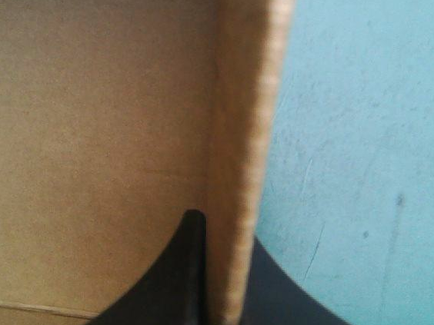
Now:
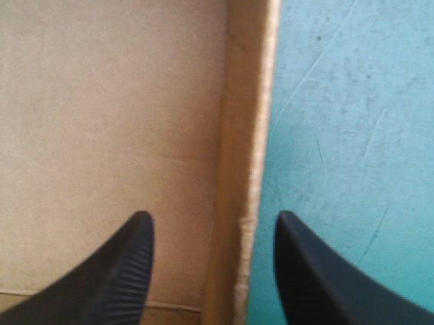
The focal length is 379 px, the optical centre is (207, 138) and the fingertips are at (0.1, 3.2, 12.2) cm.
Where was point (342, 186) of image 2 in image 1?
[291, 211]
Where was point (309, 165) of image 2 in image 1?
[267, 198]
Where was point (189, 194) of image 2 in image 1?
[176, 213]
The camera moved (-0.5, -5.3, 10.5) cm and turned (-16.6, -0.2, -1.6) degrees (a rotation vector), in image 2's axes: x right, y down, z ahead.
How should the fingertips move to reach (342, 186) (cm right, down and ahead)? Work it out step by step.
Same point in image 1: (291, 211)
Lens distortion: small
Without the rotation = (291, 211) rotated by (16.6, 0.2, 1.6) degrees = (291, 103)
Parallax in y = 103 - 186 = -83 px
Pixels from centre = 103 - 138 = -35 px
Depth = (focal length · move down - pixels from centre · move ahead) / parallax = (379 · (-5.3) - (-35) · 10.5) / (-83) = (-2008.7 - (-367.5)) / (-83) = -1641.2 / (-83) = 19.8 cm
Right of the camera = (x - centre x) · depth / focal length = (342 - 207) · 19.8 / 379 = 7.1 cm
Down from the camera = (y - centre y) · depth / focal length = (186 - 138) · 19.8 / 379 = 2.5 cm
Offset = (right, down, depth) - fingertips = (7.1, 2.5, 19.8) - (0.1, 3.2, 12.2) = (7.0, -0.7, 7.6) cm
If I closed now, would that point be between the fingertips? no
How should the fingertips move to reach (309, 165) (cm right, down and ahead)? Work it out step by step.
Same point in image 1: (267, 198)
Lens distortion: small
Without the rotation = (267, 198) rotated by (16.6, 0.2, 1.6) degrees = (268, 89)
Parallax in y = 89 - 165 = -76 px
Pixels from centre = 89 - 138 = -49 px
Depth = (focal length · move down - pixels from centre · move ahead) / parallax = (379 · (-5.3) - (-49) · 10.5) / (-76) = (-2008.7 - (-514.5)) / (-76) = -1494.2 / (-76) = 19.7 cm
Right of the camera = (x - centre x) · depth / focal length = (309 - 207) · 19.7 / 379 = 5.3 cm
Down from the camera = (y - centre y) · depth / focal length = (165 - 138) · 19.7 / 379 = 1.4 cm
Offset = (right, down, depth) - fingertips = (5.3, 1.4, 19.7) - (0.1, 3.2, 12.2) = (5.2, -1.8, 7.5) cm
If I closed now, would that point be between the fingertips? no
